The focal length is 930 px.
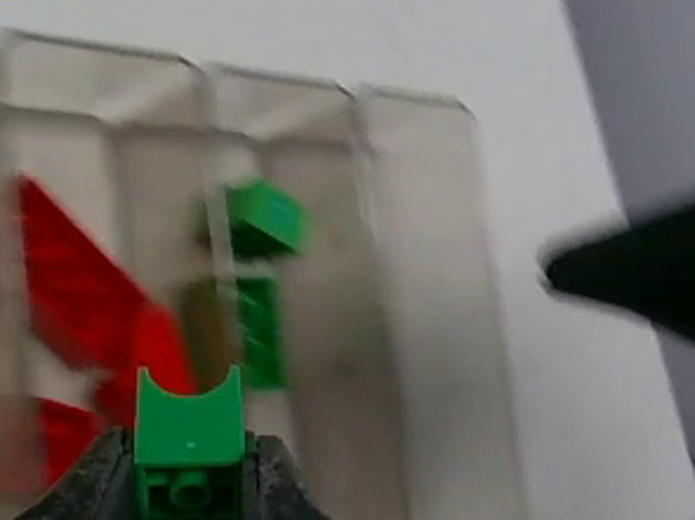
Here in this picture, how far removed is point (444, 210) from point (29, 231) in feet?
0.69

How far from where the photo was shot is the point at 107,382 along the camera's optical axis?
1.041 ft

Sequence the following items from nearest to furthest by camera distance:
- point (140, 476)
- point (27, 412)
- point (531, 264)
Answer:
point (140, 476)
point (27, 412)
point (531, 264)

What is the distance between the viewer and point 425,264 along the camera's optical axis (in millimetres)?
456

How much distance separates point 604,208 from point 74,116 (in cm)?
40.3

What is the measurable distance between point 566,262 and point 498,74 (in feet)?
1.07

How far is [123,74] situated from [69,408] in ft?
0.38

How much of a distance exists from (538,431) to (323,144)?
24.5cm

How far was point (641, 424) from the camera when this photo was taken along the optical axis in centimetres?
63.7

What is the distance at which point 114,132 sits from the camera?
1.183ft

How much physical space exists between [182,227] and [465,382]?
16.4cm

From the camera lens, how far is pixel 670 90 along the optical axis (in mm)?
678

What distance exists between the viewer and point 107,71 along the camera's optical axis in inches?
12.31

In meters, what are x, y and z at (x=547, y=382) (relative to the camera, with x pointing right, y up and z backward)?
(0.117, -0.073, -0.563)

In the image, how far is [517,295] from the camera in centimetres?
55.4

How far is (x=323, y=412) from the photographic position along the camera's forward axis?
0.39 m

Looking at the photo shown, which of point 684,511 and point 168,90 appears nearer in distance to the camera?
point 168,90

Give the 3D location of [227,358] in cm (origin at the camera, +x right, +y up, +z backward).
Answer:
(-4.2, -3.4, -31.7)

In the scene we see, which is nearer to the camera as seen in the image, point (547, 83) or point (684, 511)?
point (547, 83)

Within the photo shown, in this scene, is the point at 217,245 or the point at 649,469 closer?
the point at 217,245

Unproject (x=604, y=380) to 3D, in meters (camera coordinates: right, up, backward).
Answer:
(0.162, -0.078, -0.610)

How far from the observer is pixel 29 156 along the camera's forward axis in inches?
13.12

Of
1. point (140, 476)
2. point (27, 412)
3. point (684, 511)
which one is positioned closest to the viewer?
point (140, 476)
